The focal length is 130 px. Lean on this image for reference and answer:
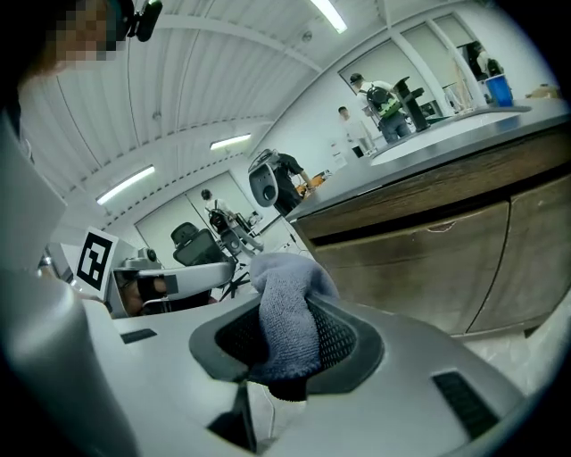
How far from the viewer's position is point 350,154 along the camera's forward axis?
2978 millimetres

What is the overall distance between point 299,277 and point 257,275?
0.037 m

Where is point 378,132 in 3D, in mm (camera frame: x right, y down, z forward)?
(2085, -2172, 2336)

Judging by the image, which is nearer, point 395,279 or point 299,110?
point 395,279

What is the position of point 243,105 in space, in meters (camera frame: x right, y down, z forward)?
(-0.954, -2.665, 2.266)

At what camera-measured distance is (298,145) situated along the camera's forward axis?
3.589 m

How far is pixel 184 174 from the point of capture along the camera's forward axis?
3227 mm

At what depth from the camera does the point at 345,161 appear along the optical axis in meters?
2.954

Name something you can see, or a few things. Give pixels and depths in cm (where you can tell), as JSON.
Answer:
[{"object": "blue-grey cloth", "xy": [287, 313], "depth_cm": 7.4}, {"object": "wooden cabinet doors", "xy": [446, 260]}]

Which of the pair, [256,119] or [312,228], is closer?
[312,228]

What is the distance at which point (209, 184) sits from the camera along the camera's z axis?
3.921 metres

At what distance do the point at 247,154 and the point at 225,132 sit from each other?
7.011 feet

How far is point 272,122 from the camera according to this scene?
3.366 m

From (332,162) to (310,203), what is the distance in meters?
3.726

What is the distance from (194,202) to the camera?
3615mm

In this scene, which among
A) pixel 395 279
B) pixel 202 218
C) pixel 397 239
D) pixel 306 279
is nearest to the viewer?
pixel 306 279

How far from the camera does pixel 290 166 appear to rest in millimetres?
1474
